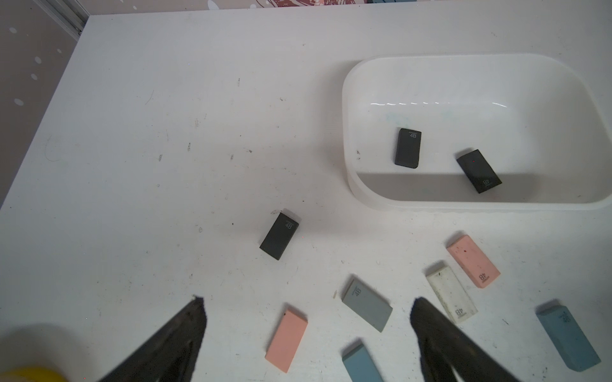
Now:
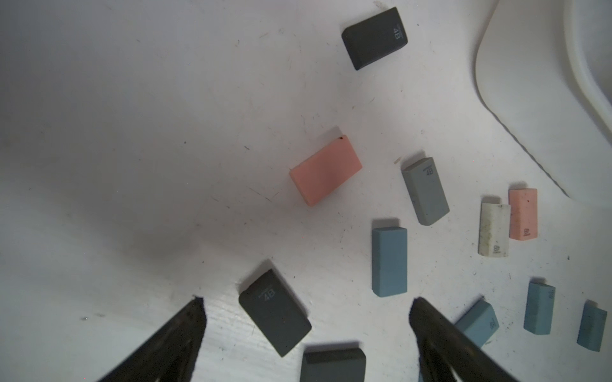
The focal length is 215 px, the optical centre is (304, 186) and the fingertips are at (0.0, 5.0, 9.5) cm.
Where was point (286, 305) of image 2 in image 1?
out of view
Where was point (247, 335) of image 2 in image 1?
out of view
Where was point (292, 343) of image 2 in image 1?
out of view
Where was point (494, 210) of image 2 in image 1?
[435, 281]
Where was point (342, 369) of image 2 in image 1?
out of view
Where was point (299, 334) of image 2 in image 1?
out of view
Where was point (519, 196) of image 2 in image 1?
[454, 252]
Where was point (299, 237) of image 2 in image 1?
out of view
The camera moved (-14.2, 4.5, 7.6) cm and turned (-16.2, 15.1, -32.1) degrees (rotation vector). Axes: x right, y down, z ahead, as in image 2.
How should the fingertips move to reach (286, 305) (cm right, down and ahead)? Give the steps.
Same point in image 1: out of view, so can't triangulate
Depth by eye ≈ 13.3 cm
Right of the camera ≈ -1.1 cm
Down from the camera ≈ 6.9 cm
Offset = (right, down, depth) - fingertips = (-1.1, 6.9, 13.3) - (0.0, 5.0, 9.5) = (-1.1, 1.9, 3.8) cm
Between the fingers? no
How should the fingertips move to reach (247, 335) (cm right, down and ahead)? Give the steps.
Same point in image 1: out of view, so can't triangulate
Depth by eye ≈ 13.6 cm
Right of the camera ≈ -3.6 cm
Down from the camera ≈ 8.9 cm
Offset = (right, down, depth) - fingertips = (-3.6, 8.9, 13.6) - (0.0, 5.0, 9.5) = (-3.6, 3.9, 4.1) cm
Between the fingers? no
